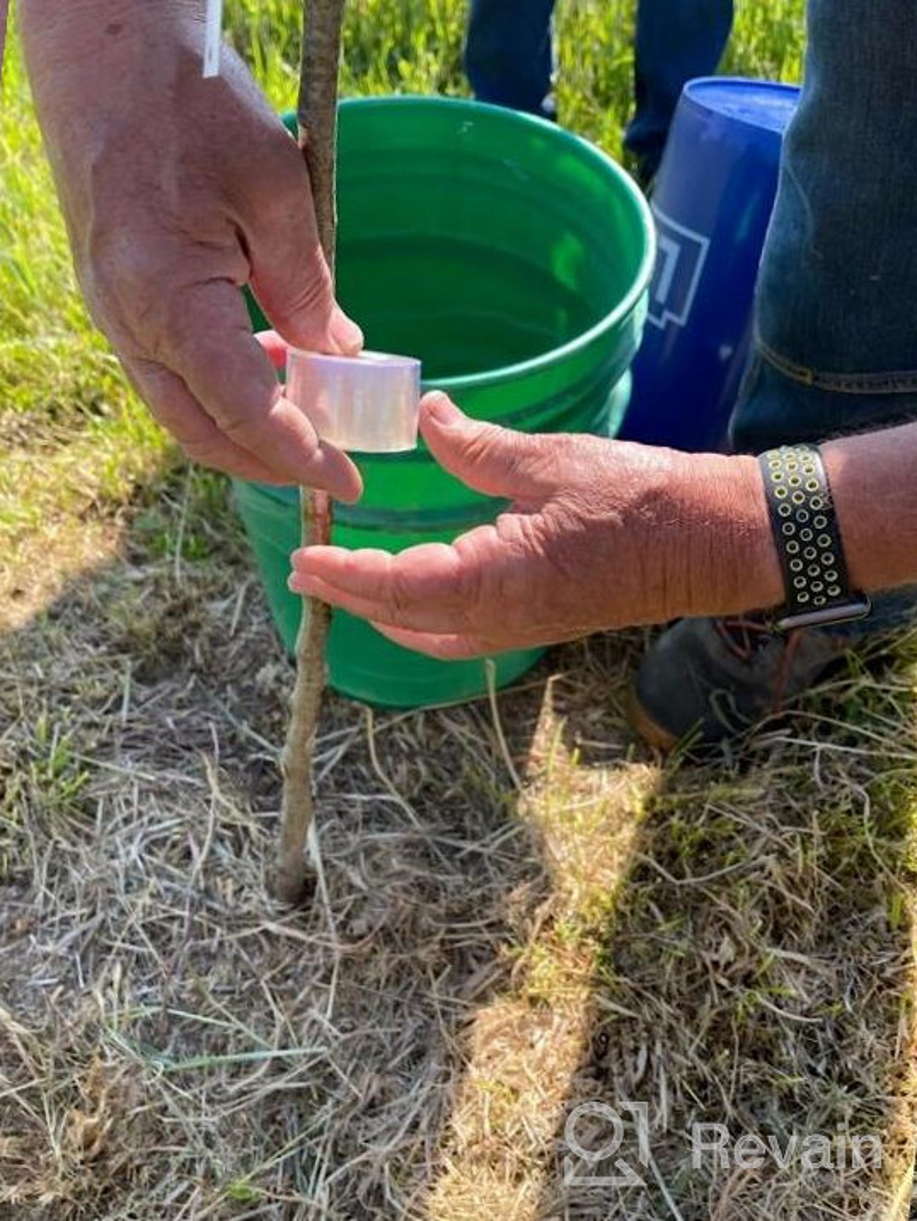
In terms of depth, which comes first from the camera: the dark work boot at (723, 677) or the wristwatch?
wristwatch
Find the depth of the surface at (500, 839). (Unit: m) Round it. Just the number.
1.05
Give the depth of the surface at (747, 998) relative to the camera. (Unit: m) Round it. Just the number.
0.97
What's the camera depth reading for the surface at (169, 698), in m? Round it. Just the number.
1.11
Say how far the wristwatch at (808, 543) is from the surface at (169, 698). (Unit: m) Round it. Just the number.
0.48
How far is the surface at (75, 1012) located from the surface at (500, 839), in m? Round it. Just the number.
0.26
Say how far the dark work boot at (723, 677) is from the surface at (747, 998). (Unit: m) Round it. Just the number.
0.21
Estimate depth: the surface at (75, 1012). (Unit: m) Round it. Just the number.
0.97
